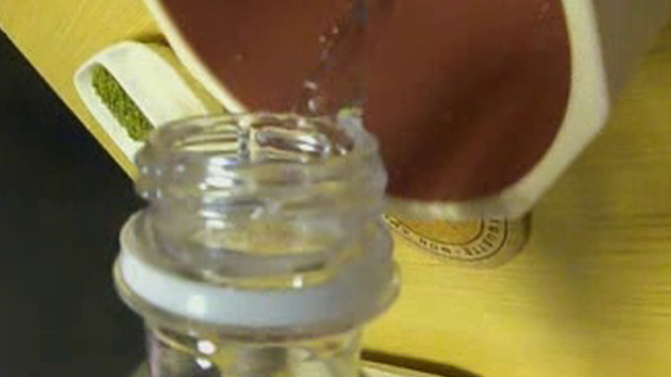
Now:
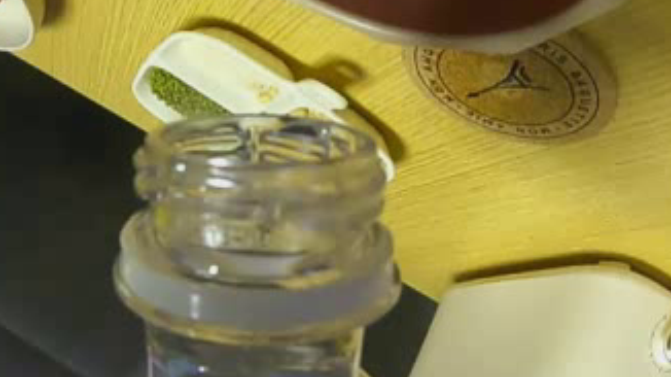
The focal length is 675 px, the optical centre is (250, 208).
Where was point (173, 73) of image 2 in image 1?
[116, 76]
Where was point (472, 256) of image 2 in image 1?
hidden
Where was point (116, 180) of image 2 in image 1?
[32, 149]
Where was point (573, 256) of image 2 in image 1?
[438, 366]
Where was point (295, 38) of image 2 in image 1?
hidden
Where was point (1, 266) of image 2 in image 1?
out of view
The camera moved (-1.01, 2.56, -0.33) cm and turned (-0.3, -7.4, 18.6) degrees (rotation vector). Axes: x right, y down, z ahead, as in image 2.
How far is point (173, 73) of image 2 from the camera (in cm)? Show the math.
Same point in image 1: (116, 76)
Lens distortion: too large to triangulate
Estimated depth ≈ 41.0 cm
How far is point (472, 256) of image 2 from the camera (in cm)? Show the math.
Same point in image 1: hidden, so can't triangulate
Estimated depth ≈ 54.2 cm
